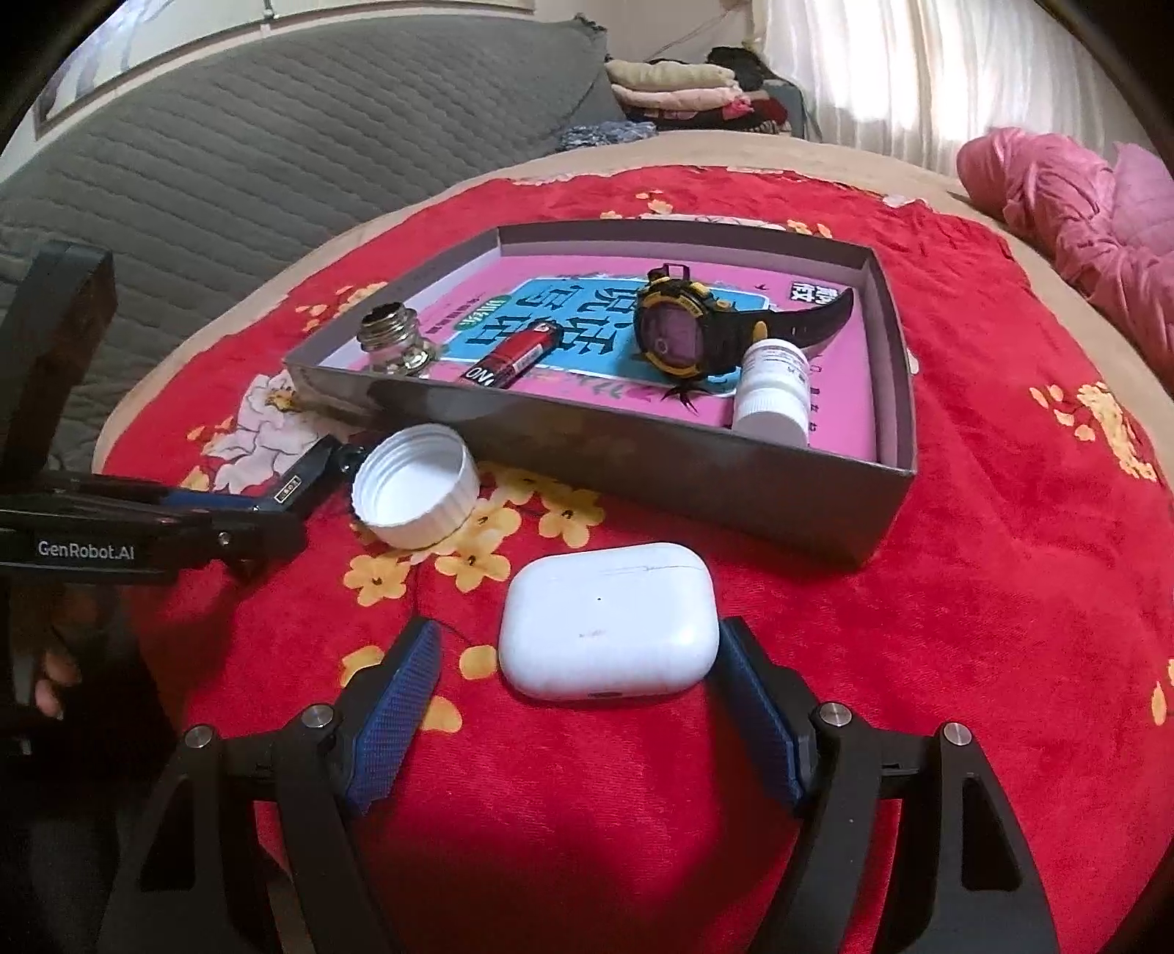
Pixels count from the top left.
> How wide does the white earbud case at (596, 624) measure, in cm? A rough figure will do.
6 cm
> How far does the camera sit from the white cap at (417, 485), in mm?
170 mm
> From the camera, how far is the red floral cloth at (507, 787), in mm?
93 mm
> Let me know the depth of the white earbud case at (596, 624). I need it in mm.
108 mm
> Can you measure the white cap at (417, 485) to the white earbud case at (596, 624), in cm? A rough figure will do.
10 cm
